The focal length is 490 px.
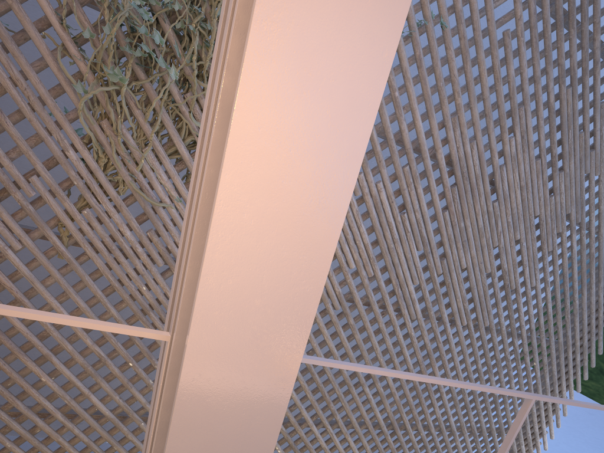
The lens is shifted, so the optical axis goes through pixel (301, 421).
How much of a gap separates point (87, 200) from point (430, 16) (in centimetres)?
159

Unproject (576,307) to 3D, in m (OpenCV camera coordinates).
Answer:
(1.93, -0.80, 3.42)

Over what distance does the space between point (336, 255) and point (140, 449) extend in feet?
4.46

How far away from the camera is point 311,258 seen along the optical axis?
57cm

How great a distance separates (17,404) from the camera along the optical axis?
2.03 m

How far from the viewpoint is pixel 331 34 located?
0.47m

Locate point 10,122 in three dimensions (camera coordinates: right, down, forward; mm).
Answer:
(-956, -981, 1591)

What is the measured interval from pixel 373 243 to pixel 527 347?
1.55 m

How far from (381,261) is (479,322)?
118cm

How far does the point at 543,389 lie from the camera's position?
156 inches

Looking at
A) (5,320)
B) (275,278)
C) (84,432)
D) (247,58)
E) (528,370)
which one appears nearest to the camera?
(247,58)

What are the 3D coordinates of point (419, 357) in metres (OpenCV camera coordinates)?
(0.72, -0.39, 2.96)

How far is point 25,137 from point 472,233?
258 cm

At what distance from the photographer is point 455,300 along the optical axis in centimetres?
286

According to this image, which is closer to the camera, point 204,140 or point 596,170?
point 204,140

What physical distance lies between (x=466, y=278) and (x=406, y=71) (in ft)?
3.85

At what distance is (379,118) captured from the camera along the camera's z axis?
11.1 feet

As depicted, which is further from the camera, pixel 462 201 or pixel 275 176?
pixel 462 201

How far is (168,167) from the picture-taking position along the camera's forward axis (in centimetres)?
186

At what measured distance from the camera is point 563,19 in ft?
7.54

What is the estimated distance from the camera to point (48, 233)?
1784 millimetres

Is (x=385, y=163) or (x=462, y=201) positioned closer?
(x=385, y=163)

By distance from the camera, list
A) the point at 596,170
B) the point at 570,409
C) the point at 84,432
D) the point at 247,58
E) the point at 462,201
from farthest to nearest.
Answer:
the point at 570,409 → the point at 596,170 → the point at 462,201 → the point at 84,432 → the point at 247,58
